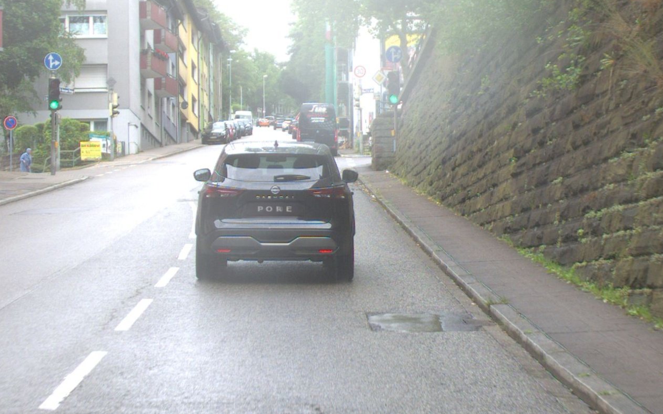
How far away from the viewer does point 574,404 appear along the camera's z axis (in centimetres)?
1132

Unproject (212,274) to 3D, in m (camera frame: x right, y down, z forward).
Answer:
(-1.31, 0.73, 19.78)

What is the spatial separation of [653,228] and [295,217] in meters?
4.80

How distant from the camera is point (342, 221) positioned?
64.6 feet

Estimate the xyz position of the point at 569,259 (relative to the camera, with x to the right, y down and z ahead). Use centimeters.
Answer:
(271, 60, 2056)

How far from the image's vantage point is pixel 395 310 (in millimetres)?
17400

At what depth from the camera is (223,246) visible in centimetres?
1970

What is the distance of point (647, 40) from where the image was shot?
18.1 m

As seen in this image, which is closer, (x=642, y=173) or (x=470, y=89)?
(x=642, y=173)

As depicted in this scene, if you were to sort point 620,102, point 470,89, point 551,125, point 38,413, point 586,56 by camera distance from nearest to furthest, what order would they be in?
1. point 38,413
2. point 620,102
3. point 586,56
4. point 551,125
5. point 470,89

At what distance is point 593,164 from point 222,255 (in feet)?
14.2

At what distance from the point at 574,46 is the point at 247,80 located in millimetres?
5170

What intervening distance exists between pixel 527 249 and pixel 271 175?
5530mm

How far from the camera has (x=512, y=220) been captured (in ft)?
89.9

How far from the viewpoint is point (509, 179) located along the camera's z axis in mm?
28075

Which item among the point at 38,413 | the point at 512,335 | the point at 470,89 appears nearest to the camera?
the point at 38,413

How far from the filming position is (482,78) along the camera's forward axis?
3645cm

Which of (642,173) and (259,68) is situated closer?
(642,173)

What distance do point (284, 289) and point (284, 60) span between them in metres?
2.47

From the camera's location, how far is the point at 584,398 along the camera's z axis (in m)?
11.8

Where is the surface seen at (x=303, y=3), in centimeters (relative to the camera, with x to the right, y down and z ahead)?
(-98, -724, 6440)

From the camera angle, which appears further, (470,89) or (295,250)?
(470,89)

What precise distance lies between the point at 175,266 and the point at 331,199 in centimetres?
346
